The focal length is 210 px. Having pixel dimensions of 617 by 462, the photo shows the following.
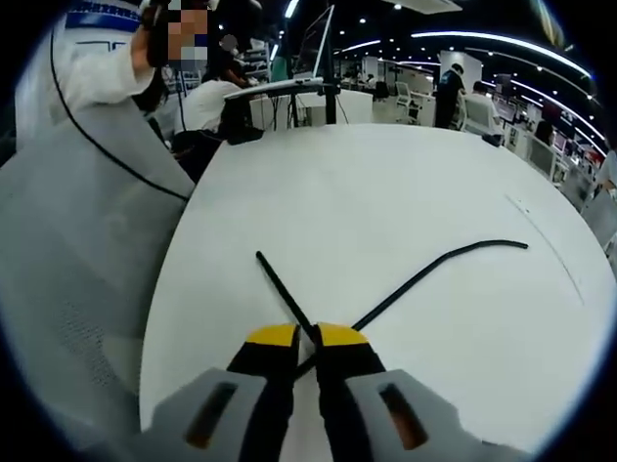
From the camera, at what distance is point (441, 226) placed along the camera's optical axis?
21.4cm

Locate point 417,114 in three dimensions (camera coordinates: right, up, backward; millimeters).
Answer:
(2289, 2467, -3418)

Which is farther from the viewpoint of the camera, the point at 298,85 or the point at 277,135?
the point at 277,135

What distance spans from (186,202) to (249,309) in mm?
244

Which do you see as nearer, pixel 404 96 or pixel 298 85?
pixel 298 85

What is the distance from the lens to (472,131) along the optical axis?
172.1 cm

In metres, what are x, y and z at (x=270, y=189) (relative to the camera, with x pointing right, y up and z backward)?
(-0.055, 0.060, -0.292)

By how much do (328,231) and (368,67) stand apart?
6201mm

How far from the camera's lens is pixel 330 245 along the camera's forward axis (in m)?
0.203

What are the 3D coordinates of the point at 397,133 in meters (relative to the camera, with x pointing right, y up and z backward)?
(0.256, 0.283, -0.509)

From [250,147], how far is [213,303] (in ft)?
1.314

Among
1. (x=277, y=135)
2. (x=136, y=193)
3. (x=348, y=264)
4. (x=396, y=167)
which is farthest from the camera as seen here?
(x=277, y=135)

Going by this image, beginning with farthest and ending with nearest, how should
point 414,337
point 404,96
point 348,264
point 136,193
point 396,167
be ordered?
1. point 404,96
2. point 396,167
3. point 136,193
4. point 348,264
5. point 414,337

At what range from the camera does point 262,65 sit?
3254mm

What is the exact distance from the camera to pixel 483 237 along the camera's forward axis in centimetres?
19.2

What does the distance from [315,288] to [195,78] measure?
4.277 m

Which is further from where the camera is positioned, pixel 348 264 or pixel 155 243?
pixel 155 243

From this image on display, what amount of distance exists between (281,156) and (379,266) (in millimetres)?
300

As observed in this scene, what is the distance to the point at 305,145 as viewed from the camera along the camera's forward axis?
0.431m

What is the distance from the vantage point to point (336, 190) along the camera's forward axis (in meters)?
0.278

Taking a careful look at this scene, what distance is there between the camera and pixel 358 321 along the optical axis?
0.138m

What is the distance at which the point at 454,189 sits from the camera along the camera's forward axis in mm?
277

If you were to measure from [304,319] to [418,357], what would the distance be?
0.297ft
